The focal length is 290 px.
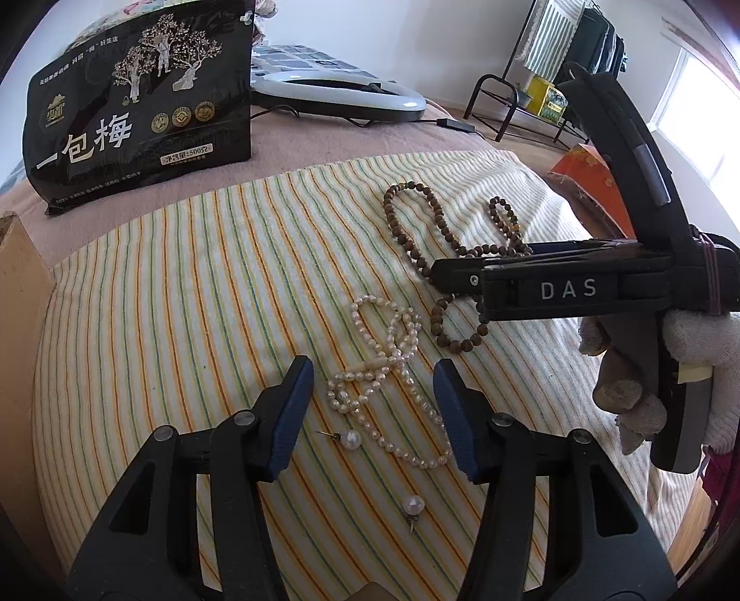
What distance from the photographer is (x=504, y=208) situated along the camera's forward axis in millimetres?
236

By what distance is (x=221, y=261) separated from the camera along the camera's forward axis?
14.1 centimetres

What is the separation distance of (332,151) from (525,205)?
20.1 cm

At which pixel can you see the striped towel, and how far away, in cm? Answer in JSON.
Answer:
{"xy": [184, 301], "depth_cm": 12.3}

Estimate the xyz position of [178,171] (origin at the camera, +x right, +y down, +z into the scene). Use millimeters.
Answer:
(-160, -100, 182)

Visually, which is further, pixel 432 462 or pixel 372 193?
pixel 372 193

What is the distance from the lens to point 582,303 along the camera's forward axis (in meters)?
0.085

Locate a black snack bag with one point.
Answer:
[138,115]

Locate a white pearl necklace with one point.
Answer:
(383, 364)

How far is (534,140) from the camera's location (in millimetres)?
1782

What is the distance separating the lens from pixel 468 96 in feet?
5.489

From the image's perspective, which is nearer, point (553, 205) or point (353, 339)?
point (353, 339)

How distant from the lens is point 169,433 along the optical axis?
0.198 feet

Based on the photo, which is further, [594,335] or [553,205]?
[553,205]

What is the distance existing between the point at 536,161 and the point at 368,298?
1.849 metres

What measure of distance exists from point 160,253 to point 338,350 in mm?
121

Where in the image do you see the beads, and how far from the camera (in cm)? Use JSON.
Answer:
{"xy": [440, 221], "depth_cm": 19.4}

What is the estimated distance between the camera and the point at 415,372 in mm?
129

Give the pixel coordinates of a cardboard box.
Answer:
(18, 287)

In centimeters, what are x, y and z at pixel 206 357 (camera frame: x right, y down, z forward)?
(-7.4, 3.0, 11.1)

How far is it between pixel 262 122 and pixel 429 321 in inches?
11.04

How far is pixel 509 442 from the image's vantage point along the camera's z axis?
6.2cm
